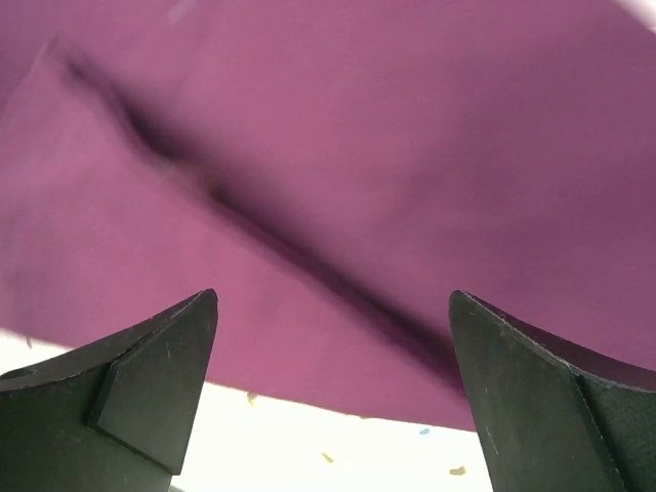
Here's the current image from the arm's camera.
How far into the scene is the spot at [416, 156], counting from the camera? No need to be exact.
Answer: Approximately 21 centimetres.
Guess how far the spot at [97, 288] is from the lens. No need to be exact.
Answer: The camera is 31 centimetres from the spot at [97, 288].
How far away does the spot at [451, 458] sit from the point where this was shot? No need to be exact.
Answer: Maybe 27 centimetres.
